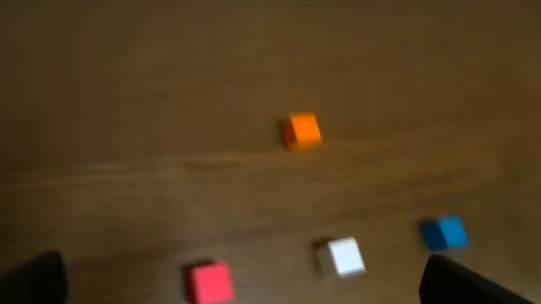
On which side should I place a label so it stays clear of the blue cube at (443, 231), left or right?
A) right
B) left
B)
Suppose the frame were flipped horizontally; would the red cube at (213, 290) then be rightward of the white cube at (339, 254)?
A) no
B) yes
B)
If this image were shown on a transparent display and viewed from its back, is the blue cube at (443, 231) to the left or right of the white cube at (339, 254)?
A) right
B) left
B)
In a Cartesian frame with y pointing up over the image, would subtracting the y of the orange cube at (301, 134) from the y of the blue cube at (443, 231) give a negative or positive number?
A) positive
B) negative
B)
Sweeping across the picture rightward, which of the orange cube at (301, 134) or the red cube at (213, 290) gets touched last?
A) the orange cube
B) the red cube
A)
